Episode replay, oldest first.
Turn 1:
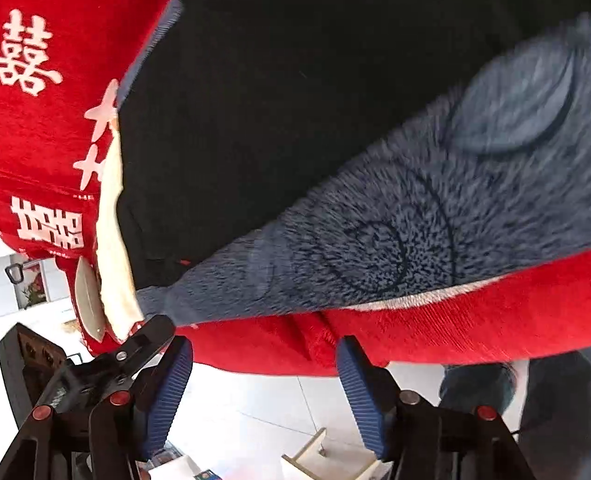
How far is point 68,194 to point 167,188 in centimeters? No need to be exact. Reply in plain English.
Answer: About 77cm, straight-line.
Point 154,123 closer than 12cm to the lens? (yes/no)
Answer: No
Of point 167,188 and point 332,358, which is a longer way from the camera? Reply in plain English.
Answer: Point 167,188 sits farther back.
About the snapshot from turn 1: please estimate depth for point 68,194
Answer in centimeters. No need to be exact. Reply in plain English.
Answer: 67cm from the camera.
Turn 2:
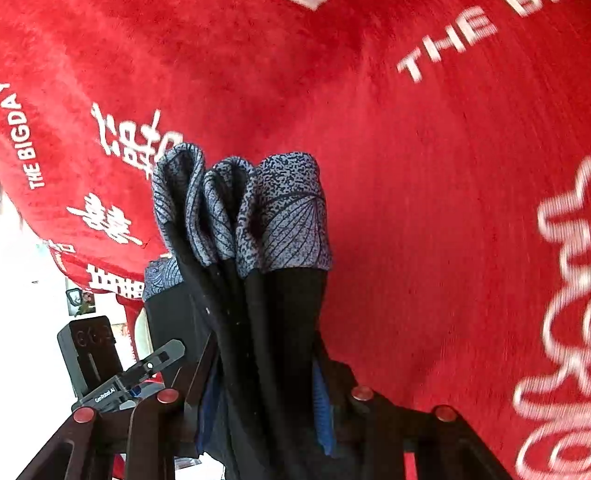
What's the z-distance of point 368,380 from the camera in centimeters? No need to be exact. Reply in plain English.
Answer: Estimated at 21cm.
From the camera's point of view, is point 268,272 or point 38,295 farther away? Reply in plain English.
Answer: Farther: point 38,295
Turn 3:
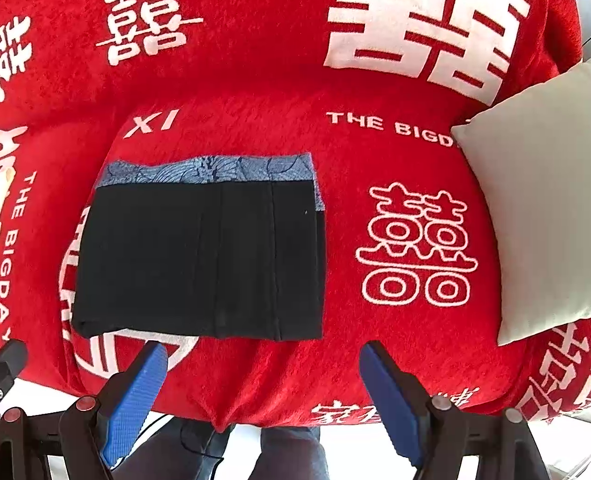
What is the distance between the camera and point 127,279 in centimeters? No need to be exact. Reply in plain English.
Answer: Its depth is about 26cm.
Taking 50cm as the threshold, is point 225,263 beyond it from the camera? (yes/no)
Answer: No
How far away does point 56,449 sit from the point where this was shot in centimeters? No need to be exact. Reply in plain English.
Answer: The camera is 5cm from point 56,449.
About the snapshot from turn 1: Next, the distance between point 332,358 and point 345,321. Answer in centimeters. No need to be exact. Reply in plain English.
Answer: It comes to 3cm.
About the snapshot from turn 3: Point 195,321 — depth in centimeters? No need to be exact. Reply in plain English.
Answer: Its depth is about 25cm.
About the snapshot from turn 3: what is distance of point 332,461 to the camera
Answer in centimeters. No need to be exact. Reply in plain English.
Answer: Looks like 72cm.
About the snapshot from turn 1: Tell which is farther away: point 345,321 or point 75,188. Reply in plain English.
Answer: My answer is point 75,188.
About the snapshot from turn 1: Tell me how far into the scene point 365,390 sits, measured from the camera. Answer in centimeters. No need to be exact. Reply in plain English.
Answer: 8cm from the camera.
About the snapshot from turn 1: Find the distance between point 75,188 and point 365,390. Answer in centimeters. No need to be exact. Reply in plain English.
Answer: It comes to 85cm.
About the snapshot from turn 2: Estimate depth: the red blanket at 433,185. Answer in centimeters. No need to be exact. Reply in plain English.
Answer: It's about 17cm away.
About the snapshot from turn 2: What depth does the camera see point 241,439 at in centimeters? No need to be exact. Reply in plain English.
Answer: It's roughly 9cm from the lens.
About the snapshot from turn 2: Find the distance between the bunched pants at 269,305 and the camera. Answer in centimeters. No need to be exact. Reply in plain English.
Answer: Close to 10cm.
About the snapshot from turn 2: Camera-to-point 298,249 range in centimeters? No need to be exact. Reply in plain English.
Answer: 11cm.
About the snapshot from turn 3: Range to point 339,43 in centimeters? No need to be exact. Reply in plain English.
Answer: Maybe 35cm.
